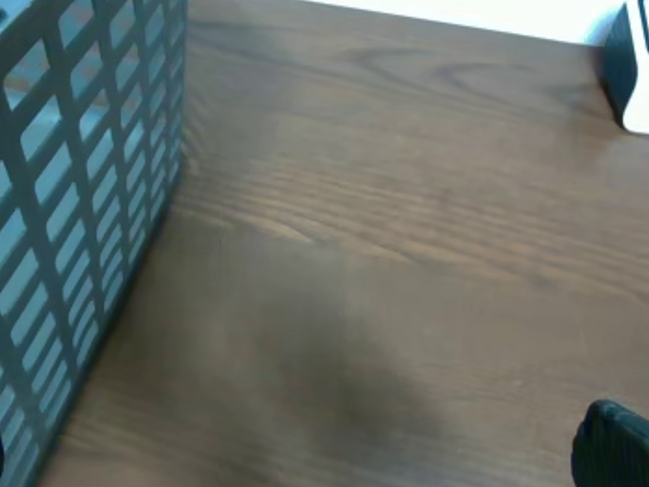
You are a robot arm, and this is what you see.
Q1. The spot at (x=52, y=322) — depth? Reply in plain English.
A1. The spot at (x=52, y=322) has a depth from the camera of 274 mm.

Q2. For this image, determine the depth of the spot at (x=106, y=378). Reply in plain English.
A2. Seen from the camera, the spot at (x=106, y=378) lies at a depth of 371 mm.

Q3. Depth check: is the spot at (x=532, y=227) in front of the spot at (x=82, y=424) from the camera's point of view?
A3. No

